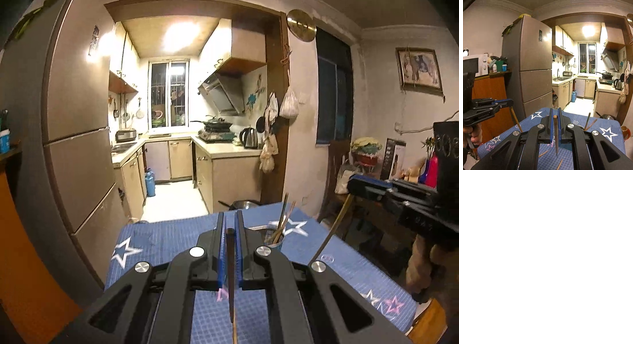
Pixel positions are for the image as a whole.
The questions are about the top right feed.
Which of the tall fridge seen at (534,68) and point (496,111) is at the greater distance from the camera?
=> The tall fridge seen at (534,68) is more distant.
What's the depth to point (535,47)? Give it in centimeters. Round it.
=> It's about 89 centimetres away.
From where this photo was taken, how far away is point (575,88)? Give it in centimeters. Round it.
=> Around 294 centimetres.
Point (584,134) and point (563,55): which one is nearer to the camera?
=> Pretty sure it's point (584,134).
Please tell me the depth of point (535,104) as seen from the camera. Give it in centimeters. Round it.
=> Roughly 101 centimetres from the viewpoint.
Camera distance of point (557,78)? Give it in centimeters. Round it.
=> 243 centimetres.
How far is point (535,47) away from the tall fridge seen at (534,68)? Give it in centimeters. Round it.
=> It's about 26 centimetres.
